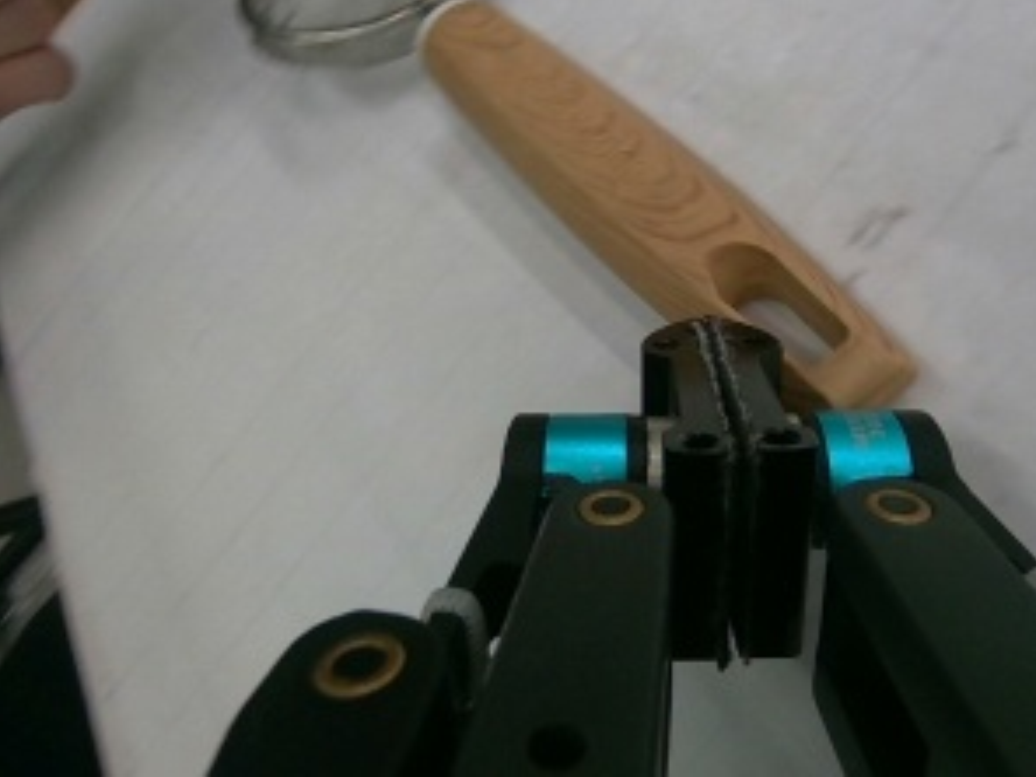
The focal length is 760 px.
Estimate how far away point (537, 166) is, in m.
0.128
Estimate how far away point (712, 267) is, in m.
0.103
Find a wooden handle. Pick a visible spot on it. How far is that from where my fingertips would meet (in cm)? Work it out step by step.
Where the fingertips would meet: pixel (686, 400), depth: about 11.2 cm
Wooden handle: pixel (670, 225), depth: about 10.6 cm
Forward = object depth - fingertip depth = 10.6 - 11.2 = -0.6 cm
Right of the fingertips: about -0.3 cm
Down from the fingertips: about -2.5 cm
Straight-line distance = sqrt(forward^2 + right^2 + down^2) = sqrt((-0.6)^2 + (-0.3)^2 + (-2.5)^2) = 2.6 cm
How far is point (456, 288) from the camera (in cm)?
15.3
